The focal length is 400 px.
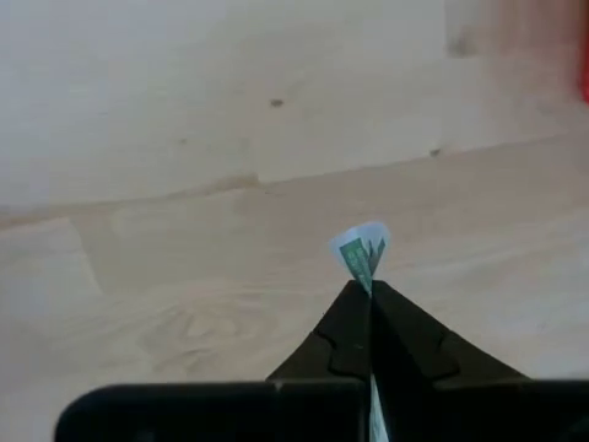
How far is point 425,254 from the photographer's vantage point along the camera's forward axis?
8.90 inches

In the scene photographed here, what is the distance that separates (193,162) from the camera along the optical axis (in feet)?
0.63

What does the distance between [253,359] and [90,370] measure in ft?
0.30

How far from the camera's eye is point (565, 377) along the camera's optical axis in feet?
0.93

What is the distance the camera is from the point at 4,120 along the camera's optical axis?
178 mm

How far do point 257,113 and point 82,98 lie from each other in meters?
0.07

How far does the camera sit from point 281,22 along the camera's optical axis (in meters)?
0.17

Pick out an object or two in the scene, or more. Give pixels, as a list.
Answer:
- thin packet (360, 255)

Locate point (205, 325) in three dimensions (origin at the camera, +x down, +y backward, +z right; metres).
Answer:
(0.060, -0.230, -0.050)

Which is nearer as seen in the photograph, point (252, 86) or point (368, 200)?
point (252, 86)

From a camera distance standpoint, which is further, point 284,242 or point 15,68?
point 284,242

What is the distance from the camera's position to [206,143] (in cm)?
19.0

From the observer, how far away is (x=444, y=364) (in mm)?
60

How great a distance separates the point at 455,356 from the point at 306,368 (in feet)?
0.08

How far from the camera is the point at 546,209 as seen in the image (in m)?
0.22

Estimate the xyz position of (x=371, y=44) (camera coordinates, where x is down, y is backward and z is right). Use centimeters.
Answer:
(-8.0, -17.8, 3.5)

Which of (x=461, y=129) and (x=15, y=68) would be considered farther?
(x=461, y=129)

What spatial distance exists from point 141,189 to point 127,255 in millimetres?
37
